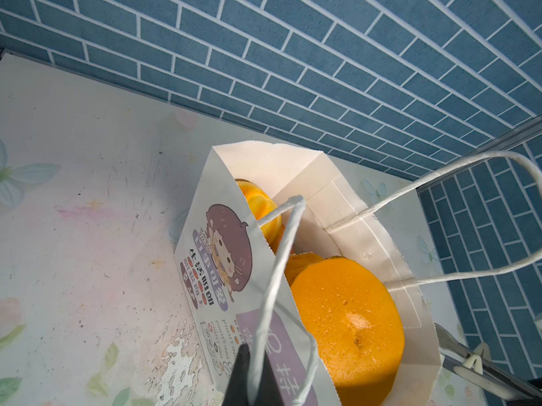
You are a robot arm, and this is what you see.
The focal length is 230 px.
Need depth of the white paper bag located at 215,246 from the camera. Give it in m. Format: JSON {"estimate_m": 0.186}
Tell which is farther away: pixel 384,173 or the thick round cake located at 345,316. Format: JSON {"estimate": "pixel 384,173"}
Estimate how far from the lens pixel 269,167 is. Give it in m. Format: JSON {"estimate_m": 0.204}
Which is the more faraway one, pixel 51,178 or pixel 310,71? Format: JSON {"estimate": "pixel 310,71"}
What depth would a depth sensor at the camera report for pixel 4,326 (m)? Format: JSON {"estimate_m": 0.247}
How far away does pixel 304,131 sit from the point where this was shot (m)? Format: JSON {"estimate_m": 0.646}
